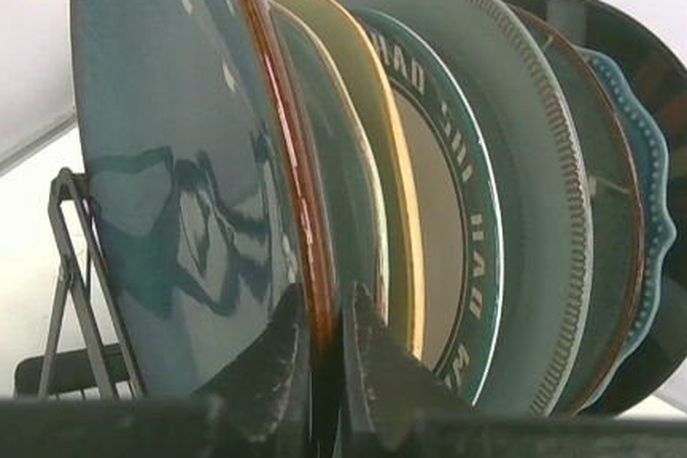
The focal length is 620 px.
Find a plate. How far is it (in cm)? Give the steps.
Location: (461, 220)
Endpoints: (410, 29), (481, 385)
Size in the image = √((481 - 410)² + (385 - 29)²) = 363 px
True size ≈ 12.5 cm
Distance from the camera = focal length × true size / size in the image = 620 × 12.5 / 363 = 21.3 cm
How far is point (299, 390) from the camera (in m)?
0.085
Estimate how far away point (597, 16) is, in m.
0.281
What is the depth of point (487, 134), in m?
0.211
